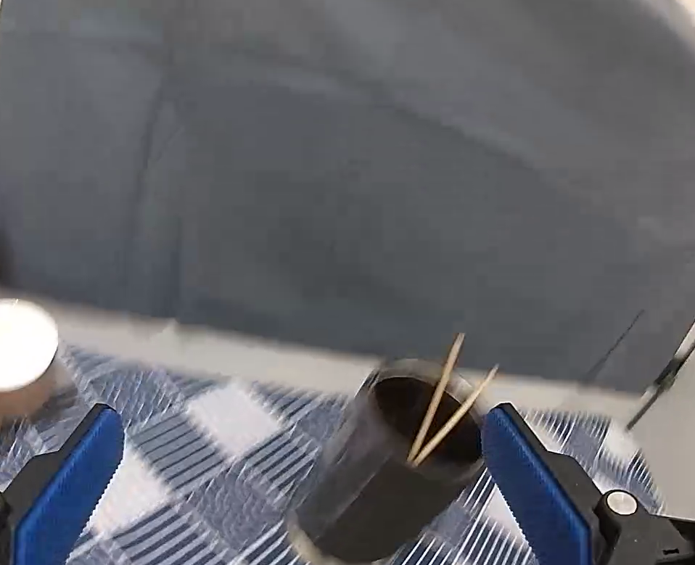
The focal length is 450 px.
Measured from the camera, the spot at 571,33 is 14.9in away.
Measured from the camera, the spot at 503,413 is 4.1in away.
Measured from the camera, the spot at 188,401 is 16.4in away.
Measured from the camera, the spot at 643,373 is 30.0in away.
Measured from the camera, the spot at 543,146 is 17.6in away.
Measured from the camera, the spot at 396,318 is 21.4in away.
